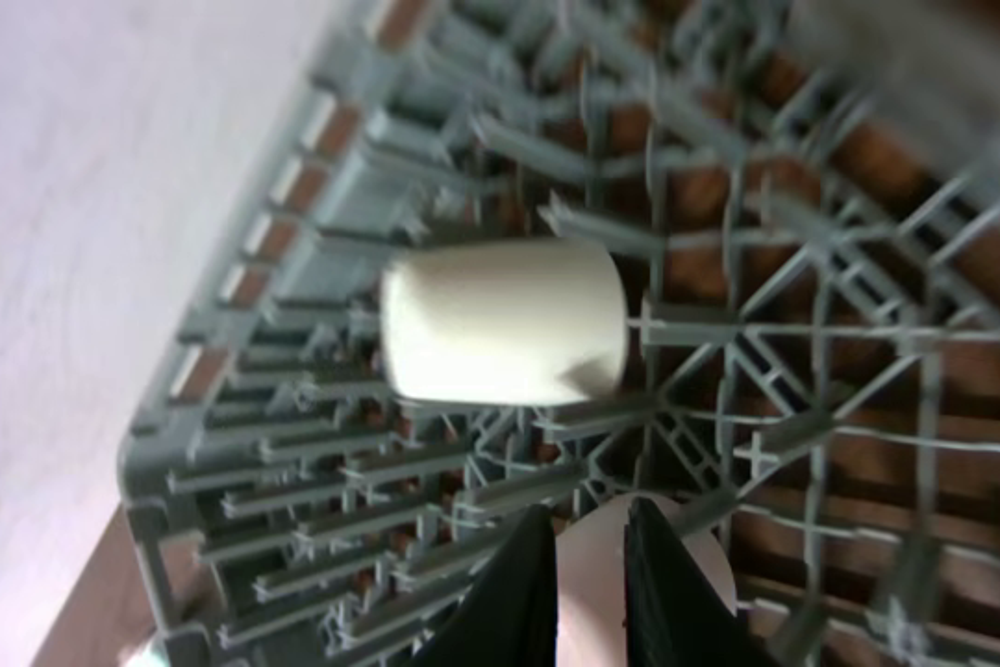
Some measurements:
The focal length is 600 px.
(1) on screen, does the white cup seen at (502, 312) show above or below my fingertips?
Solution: In the photo, the white cup seen at (502, 312) is above the fingertips.
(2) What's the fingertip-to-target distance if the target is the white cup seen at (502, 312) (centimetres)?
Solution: It's 13.3 centimeters.
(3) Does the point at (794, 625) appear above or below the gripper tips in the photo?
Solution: The point at (794, 625) appears below the gripper tips in the photo.
